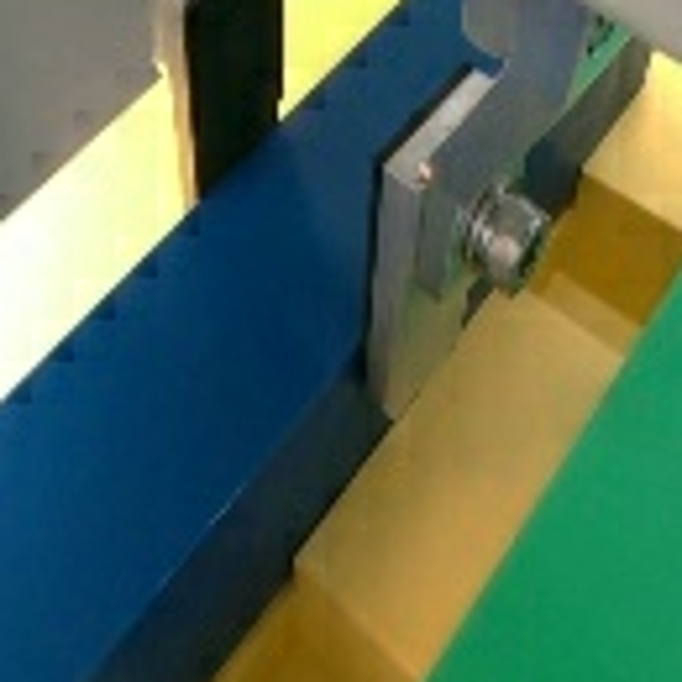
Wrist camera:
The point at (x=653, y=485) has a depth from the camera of 0.125 metres.
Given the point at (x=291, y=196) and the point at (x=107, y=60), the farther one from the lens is the point at (x=107, y=60).
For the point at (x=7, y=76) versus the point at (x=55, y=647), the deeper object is the point at (x=7, y=76).
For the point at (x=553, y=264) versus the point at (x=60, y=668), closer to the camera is the point at (x=60, y=668).
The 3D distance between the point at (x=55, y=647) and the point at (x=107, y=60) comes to 0.232 metres.
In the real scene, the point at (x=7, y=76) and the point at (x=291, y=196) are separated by 0.193 metres, point to point.
